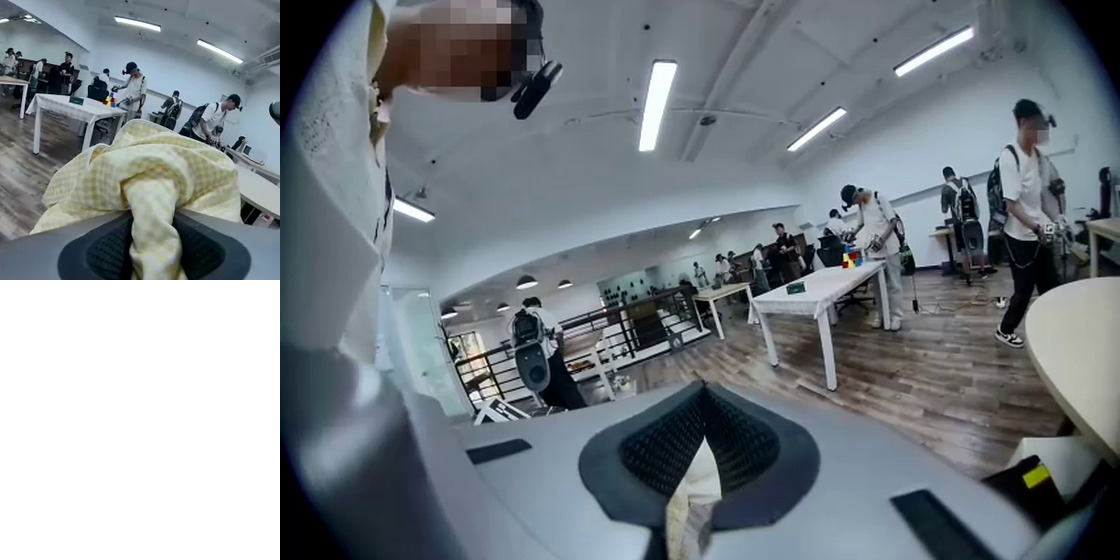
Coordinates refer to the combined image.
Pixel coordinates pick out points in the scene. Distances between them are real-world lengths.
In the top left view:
straight-line distance the spot at pixel [104, 24] to the spot at pixel [32, 114]: 4.41 meters
farther object (the spot at pixel [78, 41] | the spot at pixel [217, 100]): the spot at pixel [217, 100]
depth reading for the spot at pixel [32, 114]: 3.23 meters
depth at the spot at pixel [124, 52]: 5.05 meters
the spot at pixel [55, 54] z-depth: 4.95 meters
camera depth of the spot at pixel [136, 56]: 5.03 meters
depth reading for the spot at pixel [104, 24]: 4.58 meters
